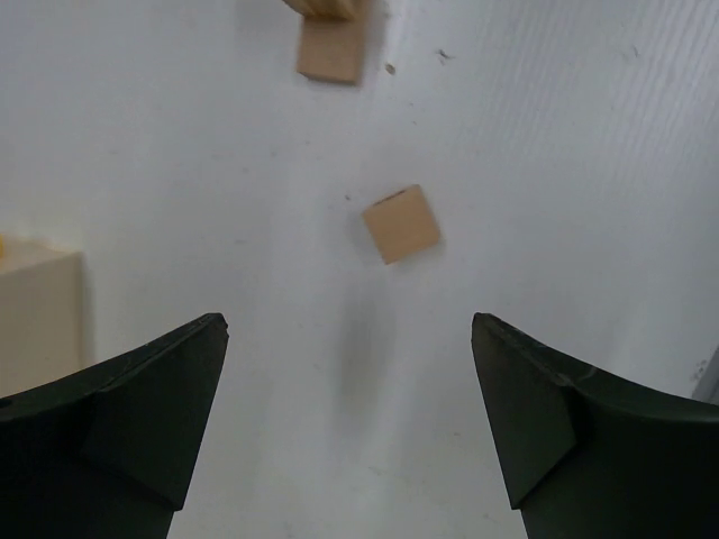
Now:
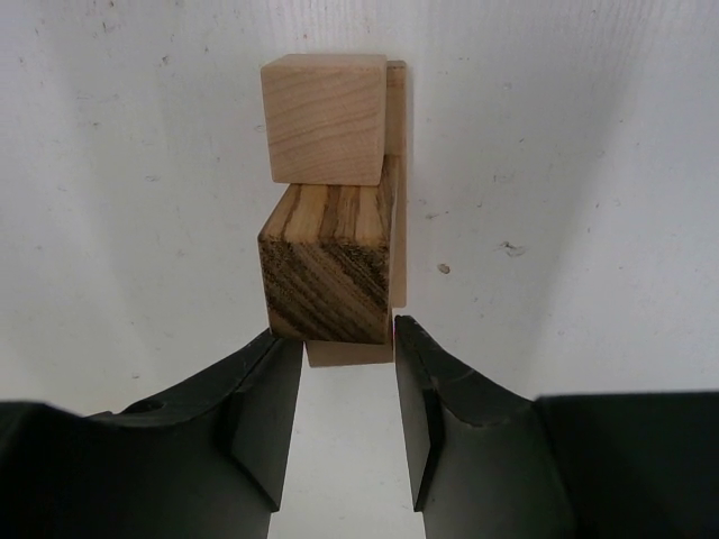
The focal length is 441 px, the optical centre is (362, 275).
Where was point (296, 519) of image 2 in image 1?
hidden
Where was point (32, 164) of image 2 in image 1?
out of view
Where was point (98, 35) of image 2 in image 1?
out of view
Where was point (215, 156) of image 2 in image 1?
out of view
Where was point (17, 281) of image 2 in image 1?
[81, 41]
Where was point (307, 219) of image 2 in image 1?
out of view
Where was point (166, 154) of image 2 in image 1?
out of view
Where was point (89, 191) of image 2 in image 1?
out of view
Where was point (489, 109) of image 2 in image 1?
out of view
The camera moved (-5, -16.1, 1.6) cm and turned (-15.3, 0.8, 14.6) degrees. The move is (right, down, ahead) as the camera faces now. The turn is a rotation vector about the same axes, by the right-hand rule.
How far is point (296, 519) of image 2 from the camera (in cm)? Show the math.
Match in image 1: hidden, so can't triangulate
Estimated depth ≈ 30.1 cm
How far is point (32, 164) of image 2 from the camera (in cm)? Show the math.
Match in image 1: out of view, so can't triangulate
Estimated depth ≈ 17.1 cm
